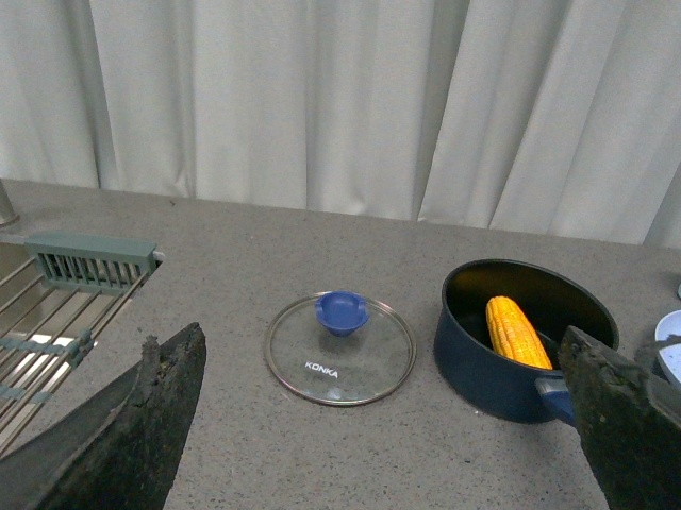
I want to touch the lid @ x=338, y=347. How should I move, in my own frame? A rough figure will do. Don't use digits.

left one centimetre / down twenty-six centimetres / forward twenty-nine centimetres

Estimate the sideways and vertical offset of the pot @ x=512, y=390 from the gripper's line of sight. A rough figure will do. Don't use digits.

right fifteen centimetres / down twenty-two centimetres

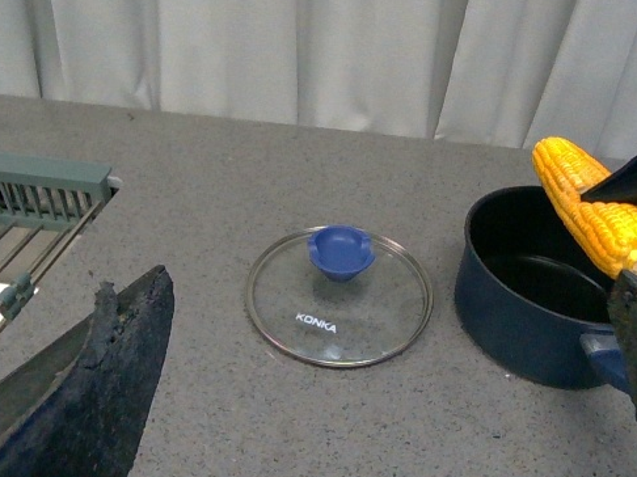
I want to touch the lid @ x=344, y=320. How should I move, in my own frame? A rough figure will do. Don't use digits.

left one centimetre / down twenty-six centimetres / forward twenty-six centimetres

